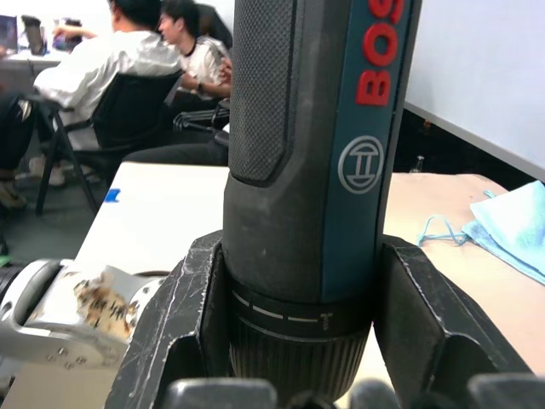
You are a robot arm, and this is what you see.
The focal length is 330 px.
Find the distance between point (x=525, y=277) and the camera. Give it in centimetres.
45.5 centimetres.
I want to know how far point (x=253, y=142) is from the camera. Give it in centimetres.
6.5 centimetres.
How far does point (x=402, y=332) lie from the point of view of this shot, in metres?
0.069 metres.
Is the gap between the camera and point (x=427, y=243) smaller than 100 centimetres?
Yes.
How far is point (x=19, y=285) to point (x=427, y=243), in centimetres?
48.6 centimetres.
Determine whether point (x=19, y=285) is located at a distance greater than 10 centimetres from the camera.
Yes.
